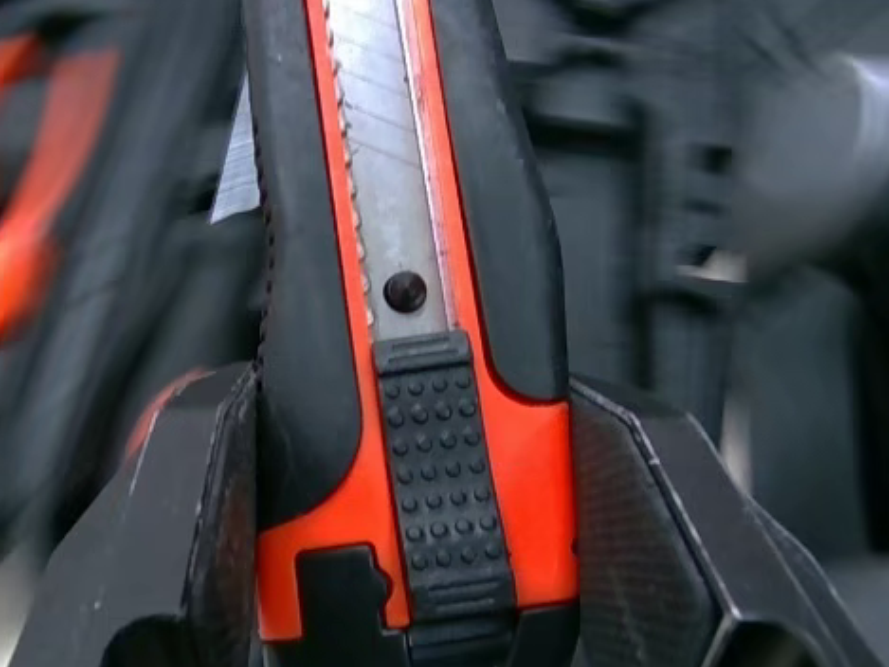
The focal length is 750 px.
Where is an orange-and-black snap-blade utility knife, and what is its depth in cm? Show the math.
Location: (419, 588)
Endpoints: (264, 395), (565, 386)
Span in pixels = √((565 − 264)² + (395 − 386)²) = 301 px
Actual span ≈ 3.5 cm
Distance = focal length × actual span ÷ span in pixels = 750 × 3.5 ÷ 301 = 8.7 cm
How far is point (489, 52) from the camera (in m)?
0.098
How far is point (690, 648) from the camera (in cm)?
6.1
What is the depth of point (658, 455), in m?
0.070
